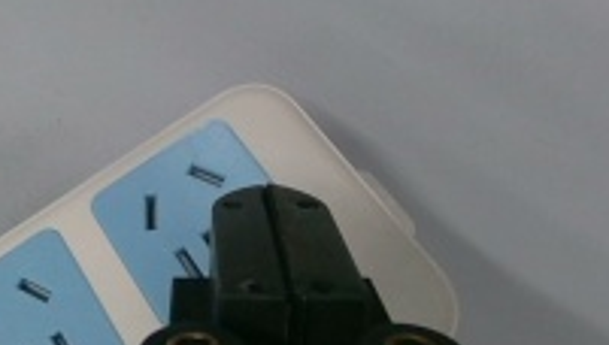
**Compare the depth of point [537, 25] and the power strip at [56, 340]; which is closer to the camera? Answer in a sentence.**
Comparing point [537, 25] and the power strip at [56, 340], the smaller distance from the camera belongs to the power strip at [56, 340].

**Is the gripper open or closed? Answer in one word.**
Closed

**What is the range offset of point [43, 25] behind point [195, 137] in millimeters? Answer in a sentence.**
Relative to the camera, point [43, 25] is deeper than point [195, 137] by 47 millimetres.

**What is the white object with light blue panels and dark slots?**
A power strip

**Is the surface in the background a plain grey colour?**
Yes, the background surface is plain grey.

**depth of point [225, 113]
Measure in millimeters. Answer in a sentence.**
Measured from the camera, point [225, 113] is 144 millimetres away.

